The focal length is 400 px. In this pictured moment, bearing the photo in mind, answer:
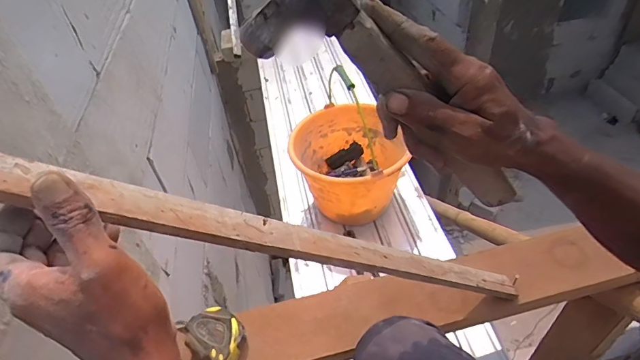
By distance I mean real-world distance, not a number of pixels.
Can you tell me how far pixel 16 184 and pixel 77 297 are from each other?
94mm

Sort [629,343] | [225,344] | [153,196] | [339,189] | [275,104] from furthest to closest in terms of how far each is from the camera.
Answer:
[275,104], [629,343], [339,189], [225,344], [153,196]

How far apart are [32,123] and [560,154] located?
0.536 m

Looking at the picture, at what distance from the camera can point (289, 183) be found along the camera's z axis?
1.114 metres

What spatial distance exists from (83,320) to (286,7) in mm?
230

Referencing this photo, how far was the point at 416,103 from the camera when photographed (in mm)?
300

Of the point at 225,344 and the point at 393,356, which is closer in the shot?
the point at 393,356

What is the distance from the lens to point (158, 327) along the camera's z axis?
0.827 feet

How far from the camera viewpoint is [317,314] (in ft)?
2.176

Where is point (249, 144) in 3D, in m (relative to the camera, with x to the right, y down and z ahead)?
(-0.388, -0.193, 2.223)

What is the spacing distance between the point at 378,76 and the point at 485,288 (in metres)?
0.409

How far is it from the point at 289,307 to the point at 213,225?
0.370 meters

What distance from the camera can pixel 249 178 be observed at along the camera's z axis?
2.267 m

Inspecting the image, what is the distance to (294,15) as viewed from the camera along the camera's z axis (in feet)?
0.889

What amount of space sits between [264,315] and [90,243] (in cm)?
46.3

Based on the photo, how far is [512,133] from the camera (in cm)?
30.3

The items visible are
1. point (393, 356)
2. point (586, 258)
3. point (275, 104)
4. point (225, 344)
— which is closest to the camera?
point (393, 356)

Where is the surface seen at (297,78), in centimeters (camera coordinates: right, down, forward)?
(-8.6, -38.2, 151.7)

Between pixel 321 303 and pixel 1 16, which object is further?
pixel 321 303

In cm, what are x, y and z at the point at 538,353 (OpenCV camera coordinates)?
(61.5, 48.7, 113.5)

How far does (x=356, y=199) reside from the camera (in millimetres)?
932

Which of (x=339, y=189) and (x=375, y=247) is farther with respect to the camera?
(x=339, y=189)

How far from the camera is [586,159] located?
328 millimetres
